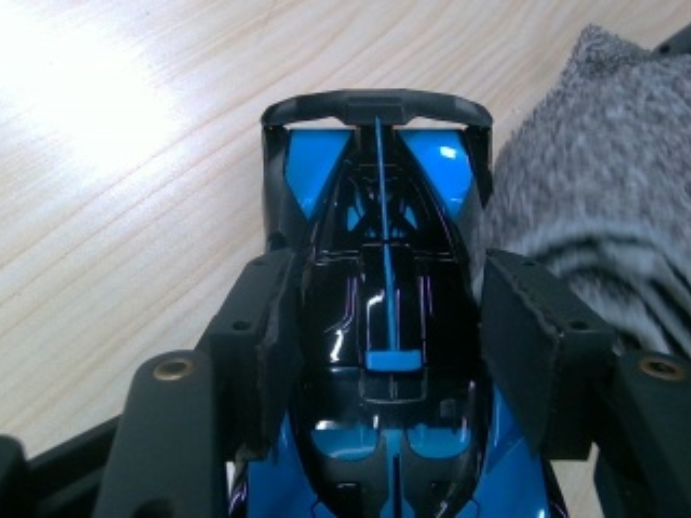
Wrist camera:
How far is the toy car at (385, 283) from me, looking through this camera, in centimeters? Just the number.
9.2

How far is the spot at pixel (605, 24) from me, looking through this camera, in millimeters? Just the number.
231

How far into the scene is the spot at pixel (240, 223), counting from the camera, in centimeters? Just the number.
15.7

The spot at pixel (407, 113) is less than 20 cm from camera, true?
yes

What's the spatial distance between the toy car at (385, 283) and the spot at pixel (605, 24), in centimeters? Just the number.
22.1

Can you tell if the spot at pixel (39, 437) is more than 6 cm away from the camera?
yes

